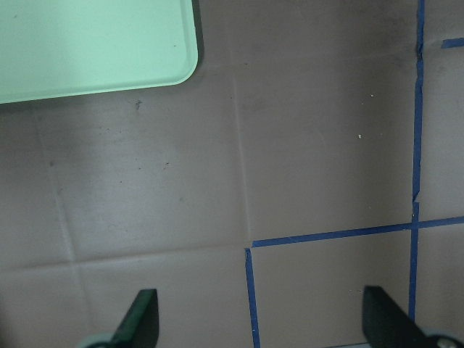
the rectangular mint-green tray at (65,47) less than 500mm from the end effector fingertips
Yes.
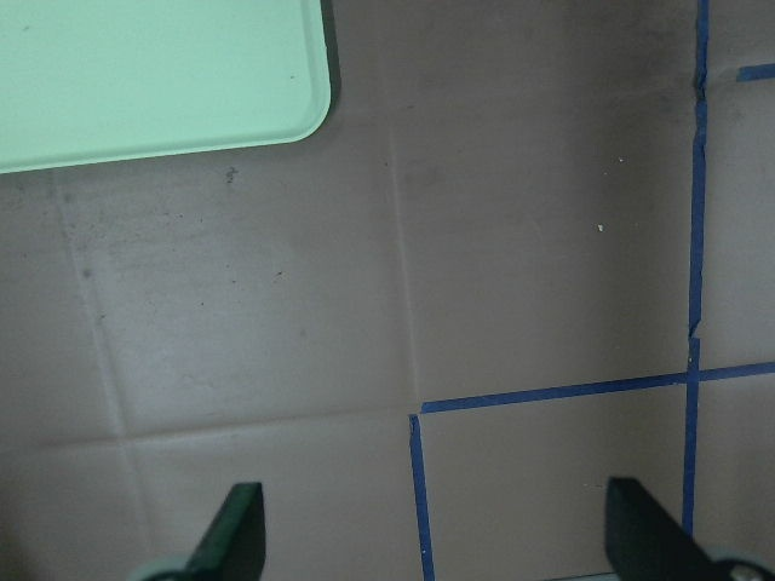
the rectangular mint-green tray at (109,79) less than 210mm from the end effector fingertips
No.
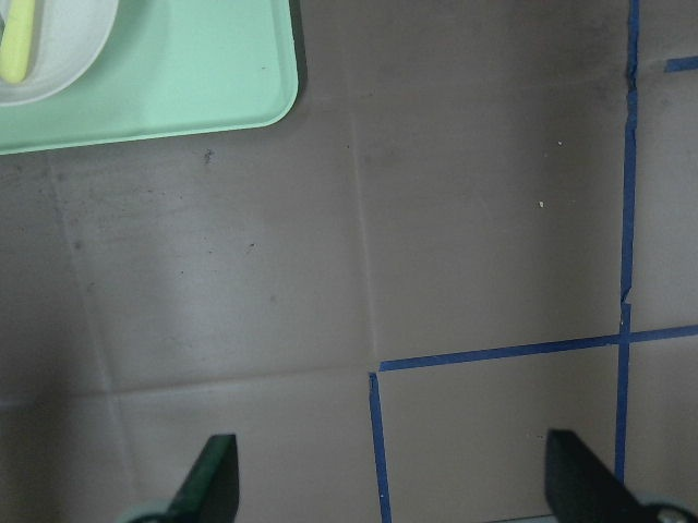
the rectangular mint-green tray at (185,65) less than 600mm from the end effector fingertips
Yes.
